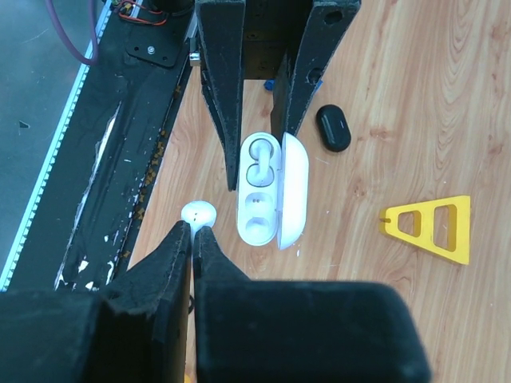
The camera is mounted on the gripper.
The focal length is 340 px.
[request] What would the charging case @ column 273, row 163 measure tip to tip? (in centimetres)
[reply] 6.0 cm, roughly.
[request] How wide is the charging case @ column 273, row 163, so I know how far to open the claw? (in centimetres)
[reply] Around 3.9 cm across.
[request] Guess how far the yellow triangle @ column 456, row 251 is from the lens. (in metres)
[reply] Roughly 0.465 m from the viewpoint.
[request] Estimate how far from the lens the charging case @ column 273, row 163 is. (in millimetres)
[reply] Looks like 199 mm.
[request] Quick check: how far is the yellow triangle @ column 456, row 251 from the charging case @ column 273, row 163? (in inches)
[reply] Straight line: 16.3 in.
